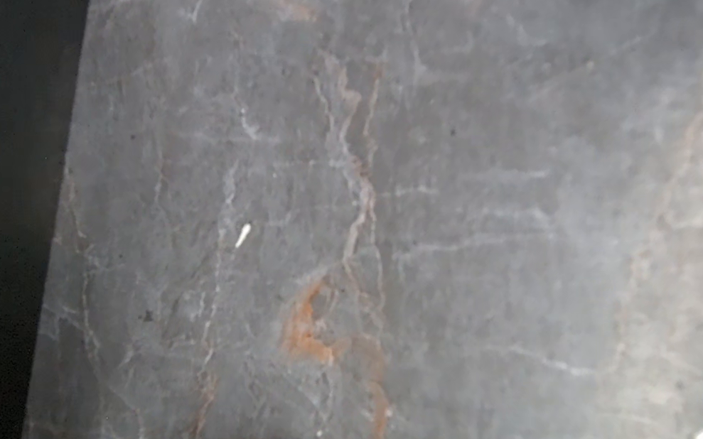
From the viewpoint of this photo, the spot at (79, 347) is 107 mm away.
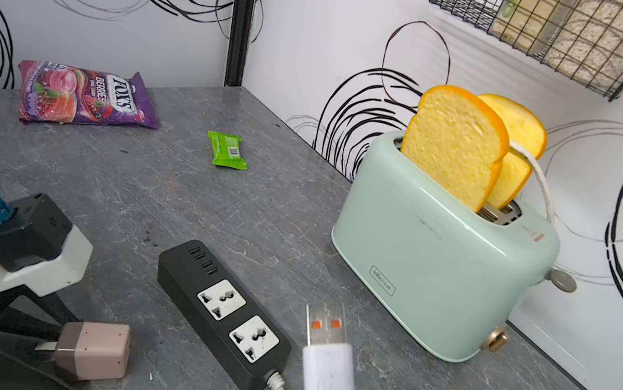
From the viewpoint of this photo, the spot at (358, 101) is 637 mm away.
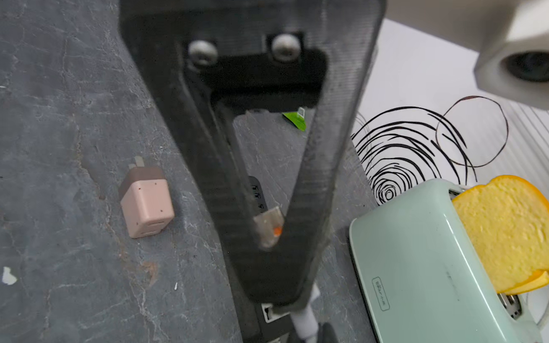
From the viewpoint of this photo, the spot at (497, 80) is 87 mm away.
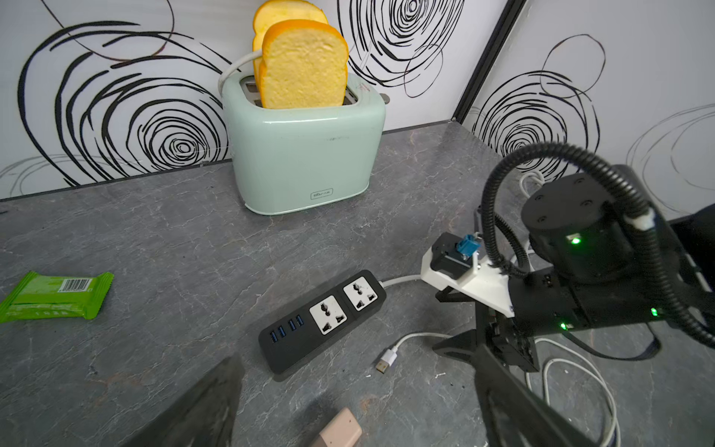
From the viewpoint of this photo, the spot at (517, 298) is 244 mm away.
